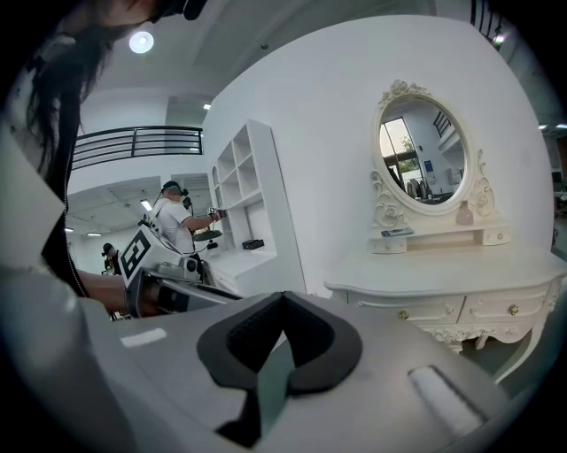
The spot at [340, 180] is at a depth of 30.9 in.
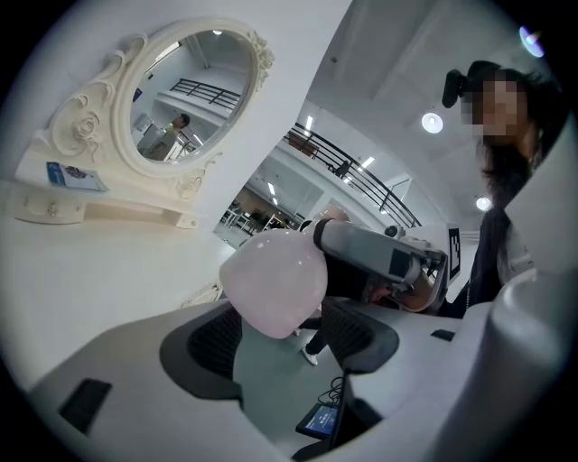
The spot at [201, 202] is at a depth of 28.7 in.
